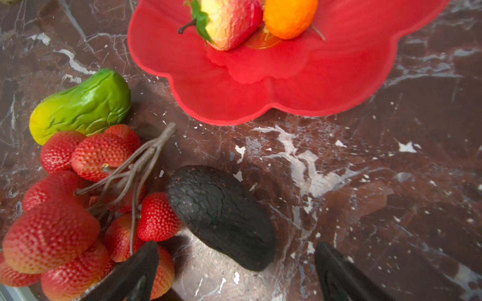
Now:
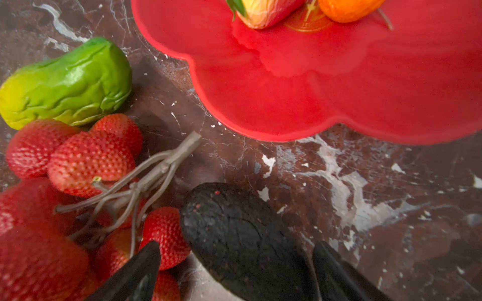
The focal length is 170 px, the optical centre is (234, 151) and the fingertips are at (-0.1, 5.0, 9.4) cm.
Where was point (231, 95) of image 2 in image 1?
[205, 100]
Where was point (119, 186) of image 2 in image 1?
[121, 168]
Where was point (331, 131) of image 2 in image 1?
[287, 121]
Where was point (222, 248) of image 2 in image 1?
[196, 206]
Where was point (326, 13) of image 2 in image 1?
[273, 33]
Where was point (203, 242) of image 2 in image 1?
[183, 204]
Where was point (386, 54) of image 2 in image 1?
[320, 58]
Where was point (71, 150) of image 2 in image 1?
[87, 145]
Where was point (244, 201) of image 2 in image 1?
[214, 173]
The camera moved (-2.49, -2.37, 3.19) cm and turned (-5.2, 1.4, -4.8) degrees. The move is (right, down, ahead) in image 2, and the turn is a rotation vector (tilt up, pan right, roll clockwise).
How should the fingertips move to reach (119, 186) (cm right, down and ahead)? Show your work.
Match in image 1: (121, 168)
Lens distortion: small
Without the rotation = (121, 168) rotated by (5.2, -1.4, 4.8) degrees = (115, 143)
Parallax in y = 143 - 186 = -43 px
Pixels from centre = 143 - 151 = -8 px
Depth = (focal length * move down - pixels from centre * move ahead) / parallax = (170 * (-2.37) - (-8) * 3.19) / (-43) = (-402.9 - (-25.52)) / (-43) = -377.38 / (-43) = 8.8 cm
Right of the camera = (x - centre x) * depth / focal length = (119 - 234) * 8.8 / 170 = -6.0 cm
Down from the camera = (y - centre y) * depth / focal length = (186 - 151) * 8.8 / 170 = 1.8 cm
From the fingertips = (right, down, depth) - fingertips = (-6.0, 1.8, 8.8) - (-0.1, 5.0, 9.4) = (-5.9, -3.2, -0.6) cm
Between the fingers? no
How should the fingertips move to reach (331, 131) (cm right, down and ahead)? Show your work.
Match in image 1: (287, 121)
Lens distortion: small
Without the rotation = (287, 121) rotated by (5.2, -1.4, 4.8) degrees = (286, 110)
Parallax in x = 286 - 331 = -45 px
Pixels from centre = 286 - 234 = 52 px
Depth = (focal length * move right - pixels from centre * move ahead) / parallax = (170 * (-2.49) - 52 * 3.19) / (-45) = (-423.3 - 165.88) / (-45) = -589.18 / (-45) = 13.1 cm
Right of the camera = (x - centre x) * depth / focal length = (331 - 234) * 13.1 / 170 = 7.5 cm
Down from the camera = (y - centre y) * depth / focal length = (131 - 151) * 13.1 / 170 = -1.5 cm
From the fingertips = (right, down, depth) - fingertips = (7.5, -1.5, 13.1) - (-0.1, 5.0, 9.4) = (7.6, -6.5, 3.7) cm
Between the fingers? no
